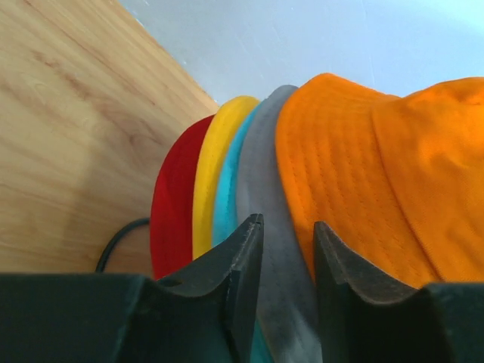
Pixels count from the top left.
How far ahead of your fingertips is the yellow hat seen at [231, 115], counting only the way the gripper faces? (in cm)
7.0 centimeters

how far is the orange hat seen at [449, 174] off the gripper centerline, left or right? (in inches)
right 2.8 inches

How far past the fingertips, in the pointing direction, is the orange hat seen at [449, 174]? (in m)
0.016 meters

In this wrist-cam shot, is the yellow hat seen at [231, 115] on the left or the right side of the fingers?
left

